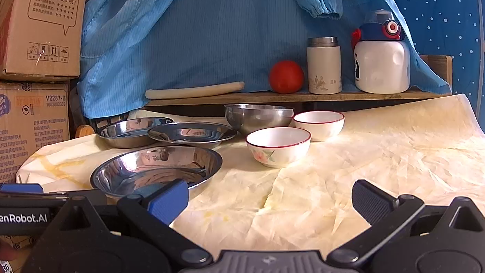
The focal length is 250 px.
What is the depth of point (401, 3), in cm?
47.7
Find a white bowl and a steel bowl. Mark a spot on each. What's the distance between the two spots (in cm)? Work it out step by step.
White bowl: at (273, 148), depth ≈ 30.3 cm
Steel bowl: at (246, 118), depth ≈ 41.0 cm
Difference across the image ≈ 5.5 cm
Depth difference = 41.0 − 30.3 = 10.7 cm
Total distance = √(difference across the image² + depth difference²) = √(5.5² + 10.7²) = 12.0 cm
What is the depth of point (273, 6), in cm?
49.1
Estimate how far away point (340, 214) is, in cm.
21.4
